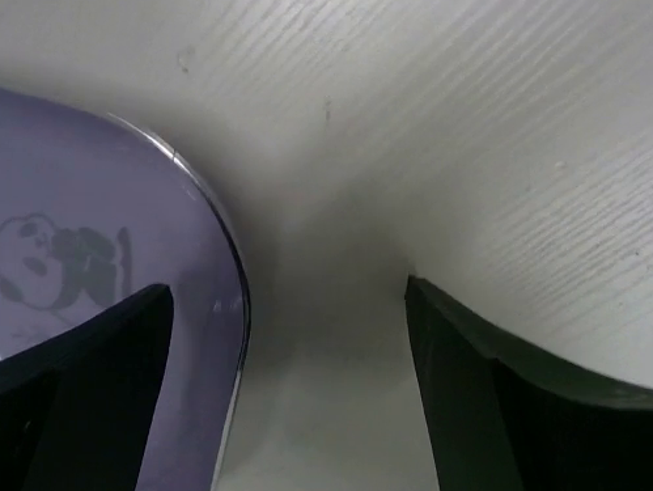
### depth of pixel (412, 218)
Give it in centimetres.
14.8 cm

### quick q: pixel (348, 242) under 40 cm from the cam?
yes

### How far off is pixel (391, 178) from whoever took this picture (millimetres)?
144 mm

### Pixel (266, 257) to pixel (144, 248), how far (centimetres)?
3.8 cm

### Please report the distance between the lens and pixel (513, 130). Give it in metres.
0.136 m

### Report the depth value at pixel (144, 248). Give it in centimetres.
15.8 cm

